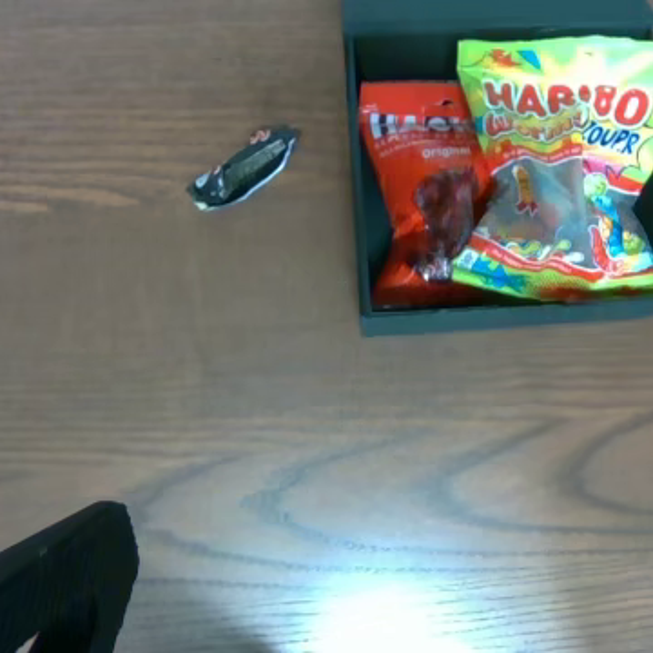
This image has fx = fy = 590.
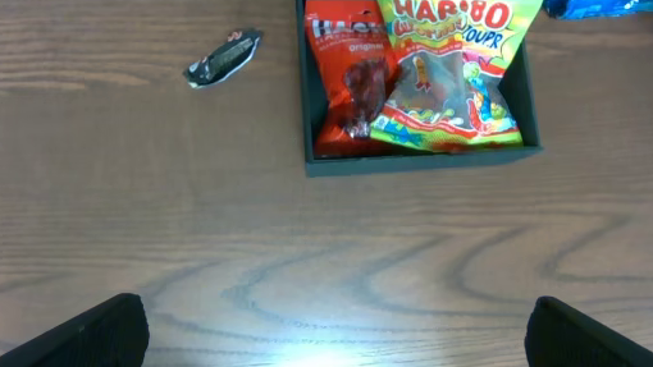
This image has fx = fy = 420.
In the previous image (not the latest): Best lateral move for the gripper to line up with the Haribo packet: right.
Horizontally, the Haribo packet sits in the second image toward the right.
